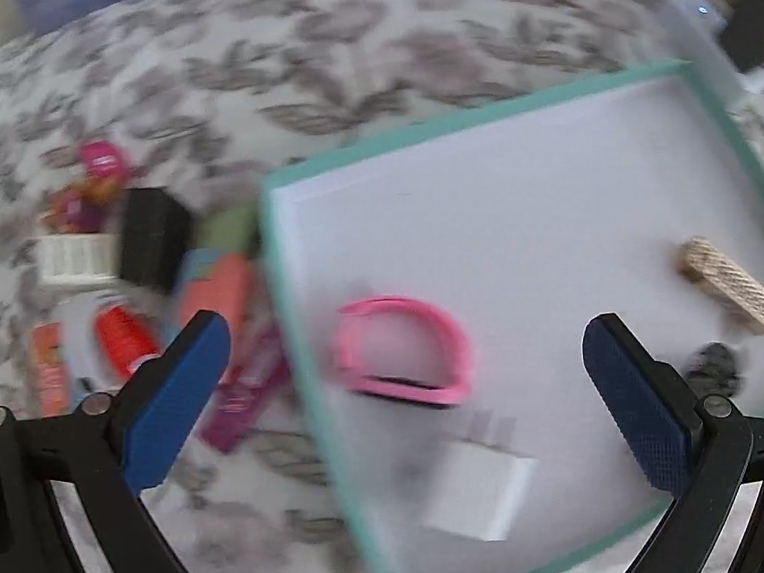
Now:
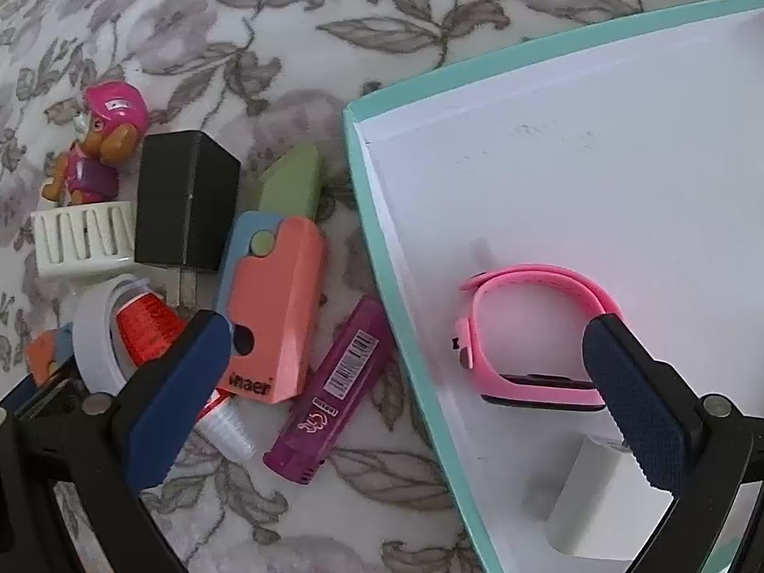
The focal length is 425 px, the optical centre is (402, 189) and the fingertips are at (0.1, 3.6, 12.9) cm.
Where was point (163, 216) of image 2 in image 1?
[138, 247]
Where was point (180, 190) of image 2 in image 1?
[151, 230]
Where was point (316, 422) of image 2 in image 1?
[237, 405]
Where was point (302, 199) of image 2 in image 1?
[236, 243]
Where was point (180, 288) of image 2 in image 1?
[147, 301]
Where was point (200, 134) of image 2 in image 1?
[168, 189]
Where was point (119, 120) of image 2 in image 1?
[106, 173]
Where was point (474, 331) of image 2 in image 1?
[347, 344]
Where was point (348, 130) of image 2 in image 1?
[264, 196]
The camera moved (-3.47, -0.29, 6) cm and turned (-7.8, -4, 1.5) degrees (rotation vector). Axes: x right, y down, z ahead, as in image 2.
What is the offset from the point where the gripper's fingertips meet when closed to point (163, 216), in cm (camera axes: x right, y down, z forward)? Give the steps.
Match in image 1: (138, 247)
Lens distortion: too large to triangulate
Depth ≈ 14.0 cm
Right of the camera ≈ -8.9 cm
Down from the camera ≈ 1.0 cm
Offset = (right, down, depth) - fingertips = (-8.9, 1.0, 14.0) - (0.1, 3.6, 12.9) = (-9.0, -2.6, 1.1) cm
Would the fingertips close on that exact spot? no
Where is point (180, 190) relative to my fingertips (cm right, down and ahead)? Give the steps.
Match in image 1: (151, 230)
Lens distortion: too large to triangulate
Depth ≈ 14.2 cm
Right of the camera ≈ -8.2 cm
Down from the camera ≈ 0.0 cm
Offset = (right, down, depth) - fingertips = (-8.2, 0.0, 14.2) - (0.1, 3.6, 12.9) = (-8.3, -3.6, 1.3) cm
Would the fingertips close on that exact spot? no
